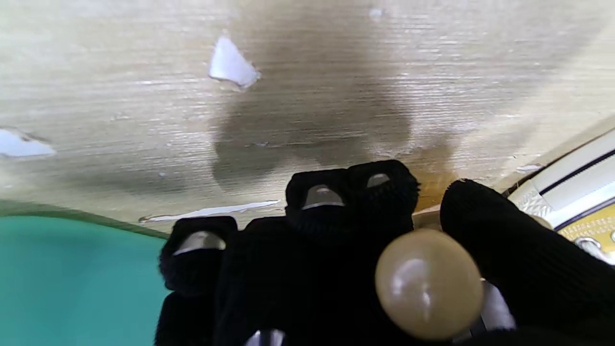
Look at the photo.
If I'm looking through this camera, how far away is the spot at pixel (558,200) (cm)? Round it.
Somewhere near 15 centimeters.
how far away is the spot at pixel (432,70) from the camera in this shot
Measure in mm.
Around 84 millimeters.
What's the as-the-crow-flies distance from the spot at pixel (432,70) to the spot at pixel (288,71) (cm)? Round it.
Straight line: 5 centimeters.
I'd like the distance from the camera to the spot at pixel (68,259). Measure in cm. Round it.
11 centimeters.
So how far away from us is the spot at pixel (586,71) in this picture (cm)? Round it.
10 centimeters, roughly.
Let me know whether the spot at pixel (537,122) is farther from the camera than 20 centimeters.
no
